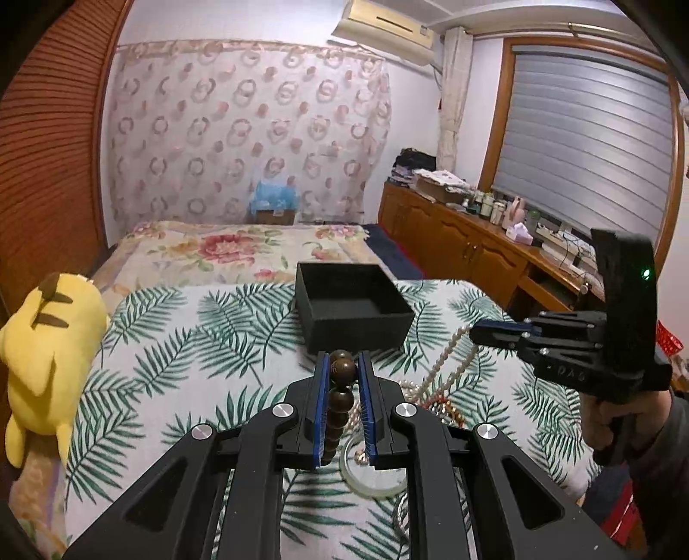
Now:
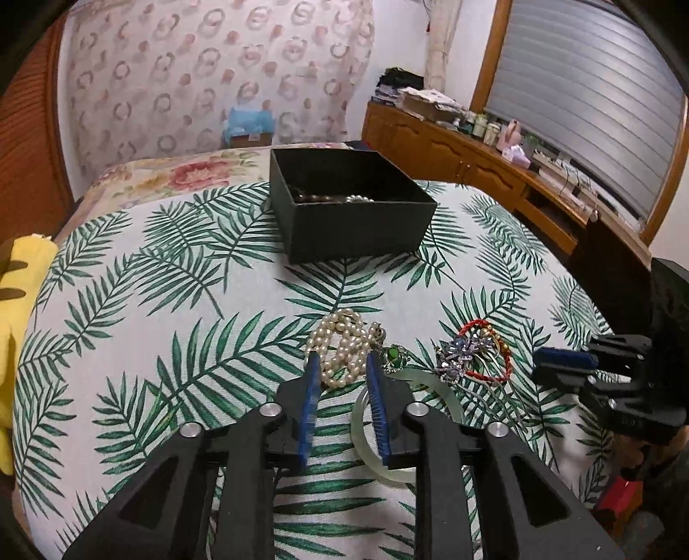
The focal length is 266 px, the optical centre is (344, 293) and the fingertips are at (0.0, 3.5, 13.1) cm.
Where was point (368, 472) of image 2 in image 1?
[356, 497]
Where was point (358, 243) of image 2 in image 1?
[357, 342]
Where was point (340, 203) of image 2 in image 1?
[346, 318]
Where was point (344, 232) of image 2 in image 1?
[347, 336]
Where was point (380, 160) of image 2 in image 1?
[381, 273]
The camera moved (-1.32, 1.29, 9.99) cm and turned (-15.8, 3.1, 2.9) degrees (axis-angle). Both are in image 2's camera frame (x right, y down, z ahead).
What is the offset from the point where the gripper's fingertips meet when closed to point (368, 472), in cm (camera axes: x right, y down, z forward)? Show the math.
Same point in image 1: (356, 497)
Lens distortion: too large to triangulate
Depth ≈ 11.8 cm
Right of the camera ≈ 1.3 cm
Down from the camera ≈ 9.6 cm
Offset = (right, down, depth) - fingertips = (1.3, 9.6, 11.8) - (0.0, 3.5, 13.1) = (1.3, 6.1, -1.3) cm
Is that point where the fingertips would close? no
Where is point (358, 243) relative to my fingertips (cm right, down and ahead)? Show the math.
Same point in image 1: (357, 342)
Lens distortion: too large to triangulate
Depth ≈ 21.8 cm
Right of the camera = (x - centre x) * depth / focal length = (358 - 344) * 21.8 / 266 = 1.1 cm
Down from the camera = (y - centre y) * depth / focal length = (243 - 293) * 21.8 / 266 = -4.1 cm
Offset = (right, down, depth) - fingertips = (1.1, -4.1, 21.8) - (0.0, 3.5, 13.1) = (1.1, -7.6, 8.7) cm
Is that point where the fingertips would close? no
